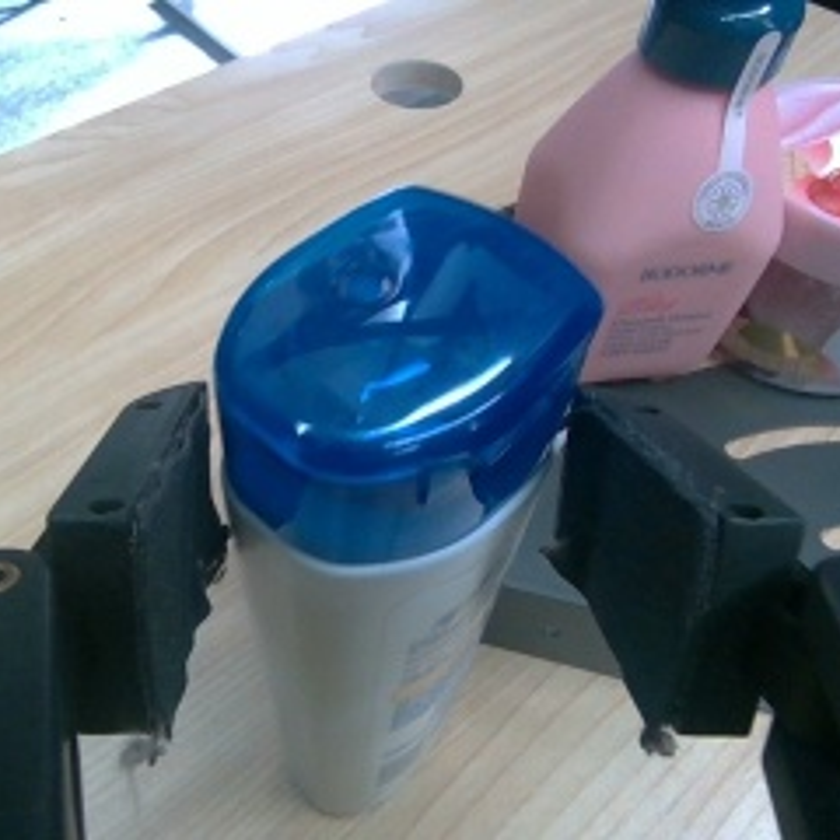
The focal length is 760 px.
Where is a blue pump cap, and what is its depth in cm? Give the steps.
Location: (407, 334)
Opposite edges: (257, 516), (534, 239)
Span in pixels = sqrt((534 - 257)^2 + (516 - 239)^2) = 392 px
Actual span ≈ 4.4 cm
Distance from the camera = focal length * actual span / span in pixels = 760 * 4.4 / 392 = 8.5 cm
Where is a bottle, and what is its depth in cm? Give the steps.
Location: (649, 187)
Opposite edges: (527, 173), (781, 199)
Span in pixels = sqrt((781 - 527)^2 + (199 - 173)^2) = 255 px
Actual span ≈ 7.5 cm
Distance from the camera = focal length * actual span / span in pixels = 760 * 7.5 / 255 = 22.4 cm
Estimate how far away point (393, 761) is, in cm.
16.2
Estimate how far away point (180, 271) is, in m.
0.327
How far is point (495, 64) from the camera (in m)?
0.425
